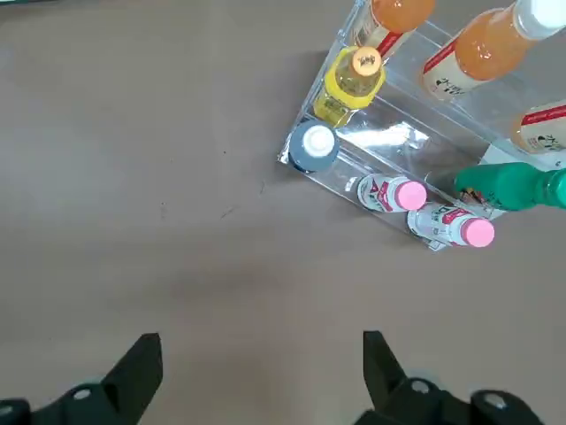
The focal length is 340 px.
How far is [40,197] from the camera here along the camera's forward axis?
64.9 centimetres

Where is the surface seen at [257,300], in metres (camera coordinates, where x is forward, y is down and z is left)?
(0.672, 0.170, 0.052)

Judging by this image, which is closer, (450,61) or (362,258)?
(450,61)

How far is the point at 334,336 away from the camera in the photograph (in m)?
0.68

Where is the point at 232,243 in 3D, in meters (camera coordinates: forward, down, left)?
(0.661, 0.056, 0.100)

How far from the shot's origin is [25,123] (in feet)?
2.09

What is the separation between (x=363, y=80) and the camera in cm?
34.5

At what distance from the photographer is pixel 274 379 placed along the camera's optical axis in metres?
0.69

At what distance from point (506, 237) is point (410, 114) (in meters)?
0.32

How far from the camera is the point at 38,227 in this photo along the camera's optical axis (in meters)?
0.65

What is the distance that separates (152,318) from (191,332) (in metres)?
0.08

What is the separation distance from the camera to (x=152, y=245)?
0.66 m

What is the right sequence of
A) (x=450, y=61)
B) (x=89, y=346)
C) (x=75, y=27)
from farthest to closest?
(x=89, y=346) > (x=75, y=27) > (x=450, y=61)

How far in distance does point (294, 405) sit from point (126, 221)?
496 mm

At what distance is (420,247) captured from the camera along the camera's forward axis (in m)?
0.67

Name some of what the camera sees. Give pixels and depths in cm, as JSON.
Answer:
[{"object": "orange bottle", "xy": [481, 44], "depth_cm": 31.7}]

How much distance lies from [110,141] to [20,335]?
1.396 ft
